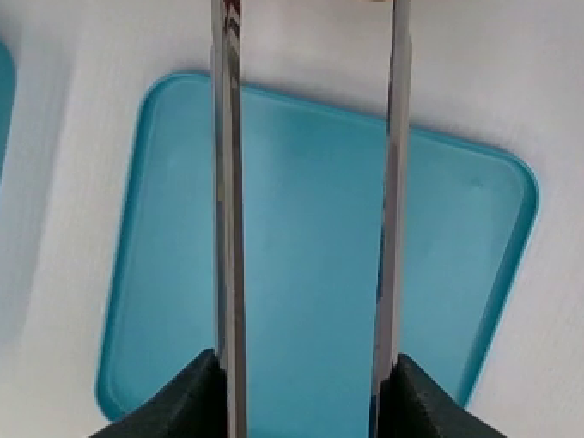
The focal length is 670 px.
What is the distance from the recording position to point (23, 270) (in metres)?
0.335

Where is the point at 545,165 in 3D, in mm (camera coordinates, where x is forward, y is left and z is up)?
(310, -117, 24)

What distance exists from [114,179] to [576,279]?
0.745ft

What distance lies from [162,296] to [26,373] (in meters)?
0.087

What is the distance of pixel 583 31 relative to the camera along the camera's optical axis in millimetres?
295

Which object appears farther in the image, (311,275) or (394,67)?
(311,275)

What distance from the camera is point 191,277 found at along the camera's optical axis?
330mm

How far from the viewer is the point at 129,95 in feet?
1.023

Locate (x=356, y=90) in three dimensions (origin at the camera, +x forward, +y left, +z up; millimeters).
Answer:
(306, -29, 57)

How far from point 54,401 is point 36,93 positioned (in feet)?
0.517

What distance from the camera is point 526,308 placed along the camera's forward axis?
0.326 metres

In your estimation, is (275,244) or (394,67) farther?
(275,244)

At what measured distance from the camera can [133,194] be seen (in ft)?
1.053

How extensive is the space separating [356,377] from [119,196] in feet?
0.483

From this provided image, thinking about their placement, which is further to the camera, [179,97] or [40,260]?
[40,260]

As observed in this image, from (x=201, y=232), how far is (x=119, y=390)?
9.8cm

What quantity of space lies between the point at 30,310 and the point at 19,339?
1.8 centimetres

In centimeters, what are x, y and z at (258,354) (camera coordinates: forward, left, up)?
(33.9, 1.7, -6.9)

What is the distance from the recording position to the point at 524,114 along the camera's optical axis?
0.305 meters

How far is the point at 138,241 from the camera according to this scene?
12.88 inches

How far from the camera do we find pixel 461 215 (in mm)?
315
